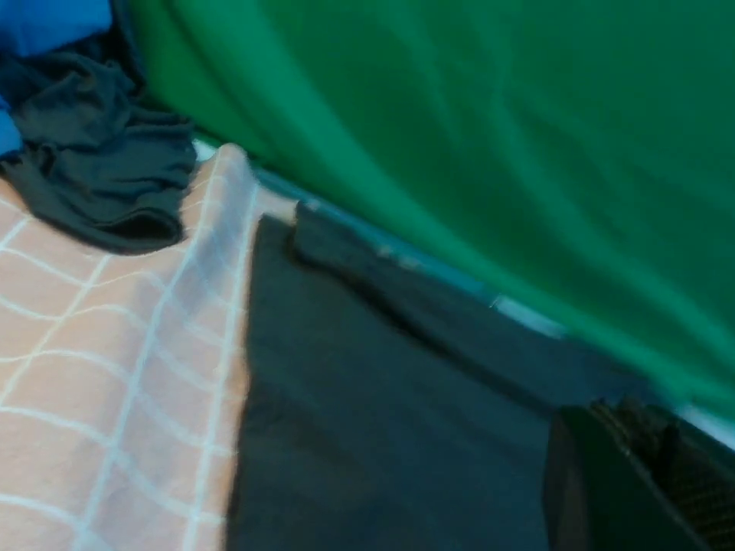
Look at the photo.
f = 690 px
Operator: From this vantage point, how far off is pixel x=403, y=132 in cm? Just the number.
Robot: 62.9
Operator: Estimate the real-world distance between pixel x=599, y=218 and pixel x=403, y=132. I need it in cm. Just the number.
Robot: 21.6
Operator: What's the z-distance of pixel x=606, y=324 from the camera in cm? Just the number.
Robot: 74.9
Operator: For this image, determine the depth of pixel x=102, y=104. I need it in cm. Just the number.
Robot: 47.4
Operator: From where this photo was taken, how far away is pixel x=599, y=218 in cm? Just the number.
Robot: 68.9
Operator: Using depth, how far is pixel x=606, y=324 from pixel x=425, y=229 in cm? Just the number.
Robot: 23.3
Operator: From the camera's point of view, is pixel x=586, y=151 more than 90 centimeters away?
Robot: no
Operator: If you measured straight from pixel x=102, y=104 to pixel x=586, y=151 with a ruler, what would you get in cm? Just the number.
Robot: 42.7
